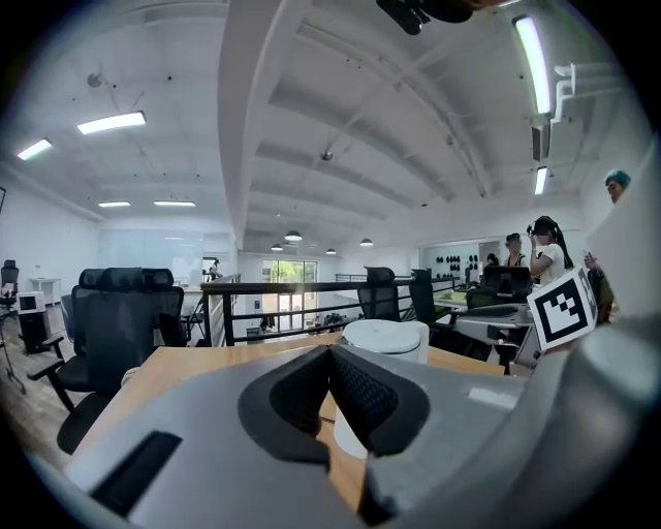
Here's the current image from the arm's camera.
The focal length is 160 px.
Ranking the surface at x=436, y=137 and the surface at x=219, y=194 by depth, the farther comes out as the surface at x=219, y=194.
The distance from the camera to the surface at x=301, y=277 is 6.62 meters.
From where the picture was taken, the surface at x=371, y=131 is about 2.36 meters away.
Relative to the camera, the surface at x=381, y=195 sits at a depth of 4.62 meters.
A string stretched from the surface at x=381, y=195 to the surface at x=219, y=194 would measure 5.21 meters.
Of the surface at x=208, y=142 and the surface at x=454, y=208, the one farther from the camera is the surface at x=454, y=208.
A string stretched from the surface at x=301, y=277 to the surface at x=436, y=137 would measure 6.33 meters.
